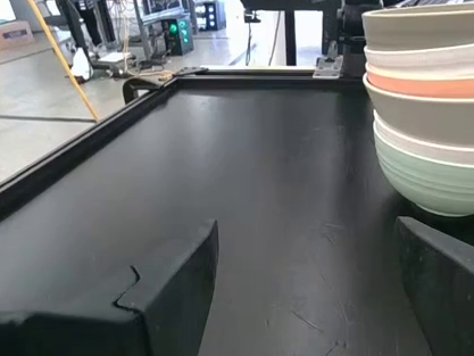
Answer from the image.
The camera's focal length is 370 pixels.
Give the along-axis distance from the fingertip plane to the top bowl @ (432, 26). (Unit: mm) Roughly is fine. 164
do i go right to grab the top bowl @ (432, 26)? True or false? true
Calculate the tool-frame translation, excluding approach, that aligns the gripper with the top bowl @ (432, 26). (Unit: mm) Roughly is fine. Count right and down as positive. (93, -64)
